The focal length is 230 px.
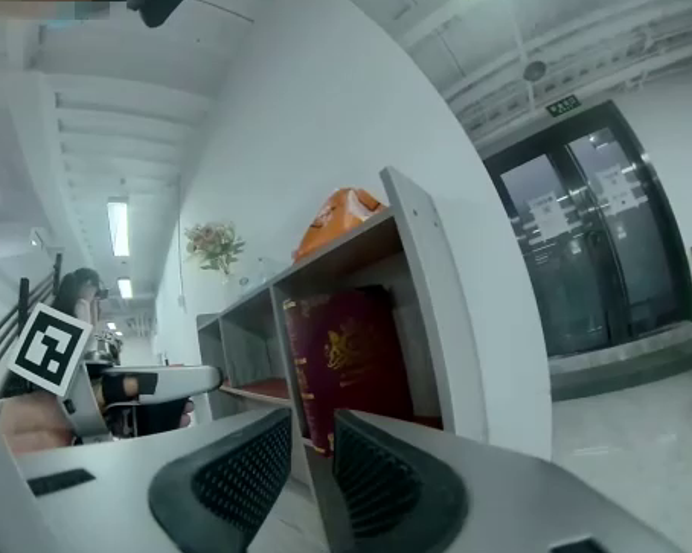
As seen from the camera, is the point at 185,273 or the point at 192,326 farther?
the point at 185,273

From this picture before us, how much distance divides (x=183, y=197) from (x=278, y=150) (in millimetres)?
1525

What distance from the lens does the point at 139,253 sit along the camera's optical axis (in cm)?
263.6

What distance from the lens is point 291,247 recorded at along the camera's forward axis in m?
0.571

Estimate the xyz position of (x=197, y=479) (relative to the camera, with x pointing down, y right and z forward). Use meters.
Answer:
(0.055, -0.039, 0.040)

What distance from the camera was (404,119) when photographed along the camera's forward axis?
0.370 m

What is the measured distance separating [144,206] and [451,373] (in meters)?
3.106

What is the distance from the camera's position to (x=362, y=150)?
43.1cm

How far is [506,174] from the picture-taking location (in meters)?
2.427

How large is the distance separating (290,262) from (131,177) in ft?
7.807

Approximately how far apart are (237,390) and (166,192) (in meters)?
2.537

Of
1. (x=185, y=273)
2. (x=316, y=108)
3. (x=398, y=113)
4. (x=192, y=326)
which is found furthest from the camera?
(x=185, y=273)

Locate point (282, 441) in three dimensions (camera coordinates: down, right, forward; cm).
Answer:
(7.5, -2.7, 8.7)

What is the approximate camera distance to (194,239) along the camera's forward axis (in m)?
0.616

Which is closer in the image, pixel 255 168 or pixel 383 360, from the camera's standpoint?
pixel 383 360

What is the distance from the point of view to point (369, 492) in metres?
0.068

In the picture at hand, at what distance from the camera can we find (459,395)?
0.667 ft

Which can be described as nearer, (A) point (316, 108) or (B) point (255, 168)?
(A) point (316, 108)

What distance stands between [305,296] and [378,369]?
19.5 cm

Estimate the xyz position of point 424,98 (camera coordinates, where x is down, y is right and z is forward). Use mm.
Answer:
(-306, 141, 344)

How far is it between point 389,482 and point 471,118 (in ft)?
9.637

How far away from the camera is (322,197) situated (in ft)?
1.647

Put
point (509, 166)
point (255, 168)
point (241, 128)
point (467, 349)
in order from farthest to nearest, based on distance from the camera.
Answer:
point (509, 166), point (241, 128), point (255, 168), point (467, 349)
